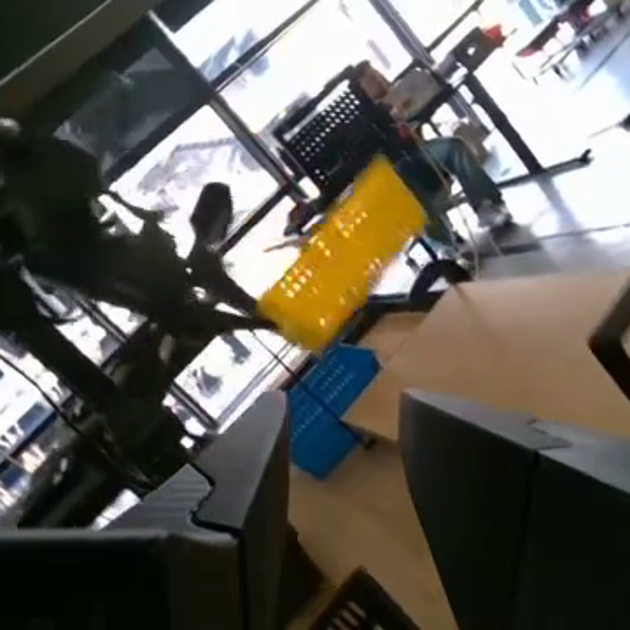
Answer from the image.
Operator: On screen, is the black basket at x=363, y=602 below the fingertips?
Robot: yes
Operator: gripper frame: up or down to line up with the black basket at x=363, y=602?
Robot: down
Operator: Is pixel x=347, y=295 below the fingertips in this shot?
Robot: no
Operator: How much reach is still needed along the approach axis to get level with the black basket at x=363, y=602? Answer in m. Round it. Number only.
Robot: 0.17
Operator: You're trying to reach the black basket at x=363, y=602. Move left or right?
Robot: right
